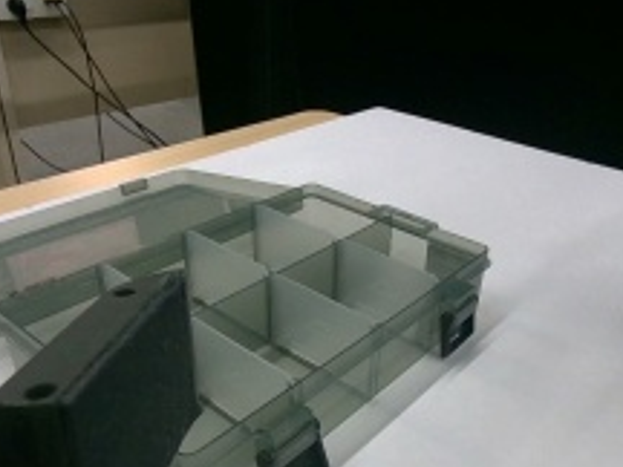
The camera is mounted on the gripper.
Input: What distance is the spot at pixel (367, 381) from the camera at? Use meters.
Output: Somewhere near 0.261 m.
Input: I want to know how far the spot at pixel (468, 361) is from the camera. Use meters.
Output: 0.295 m.
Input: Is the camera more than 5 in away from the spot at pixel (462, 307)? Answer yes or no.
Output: Yes.
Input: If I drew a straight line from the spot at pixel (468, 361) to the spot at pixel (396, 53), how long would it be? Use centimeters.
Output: They're about 88.5 cm apart.
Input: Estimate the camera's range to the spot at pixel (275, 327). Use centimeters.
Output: That's 30.0 cm.
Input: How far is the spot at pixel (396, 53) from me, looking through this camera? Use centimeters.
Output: It's about 109.2 cm away.
